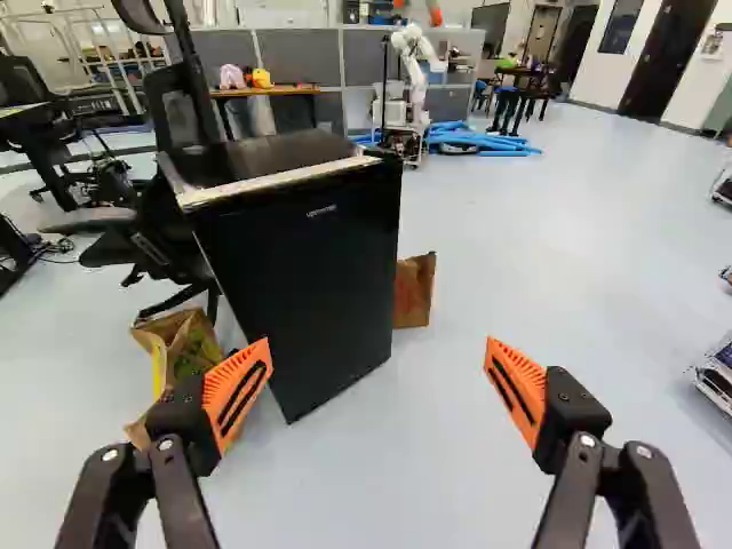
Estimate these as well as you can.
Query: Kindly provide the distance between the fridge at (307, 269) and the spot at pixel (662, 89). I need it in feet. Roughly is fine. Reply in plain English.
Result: The distance is about 25 ft.
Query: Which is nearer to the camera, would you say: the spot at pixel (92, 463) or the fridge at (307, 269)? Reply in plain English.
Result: The spot at pixel (92, 463) is the nearer one.
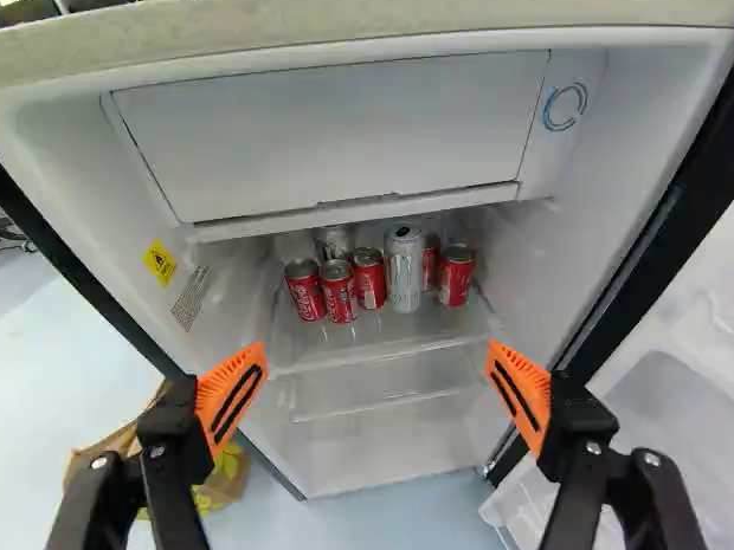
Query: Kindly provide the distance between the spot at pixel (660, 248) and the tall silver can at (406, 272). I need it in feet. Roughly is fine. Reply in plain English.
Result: The distance is about 1 ft.
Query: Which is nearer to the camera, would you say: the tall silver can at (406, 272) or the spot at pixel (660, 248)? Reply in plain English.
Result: The spot at pixel (660, 248) is the nearer one.
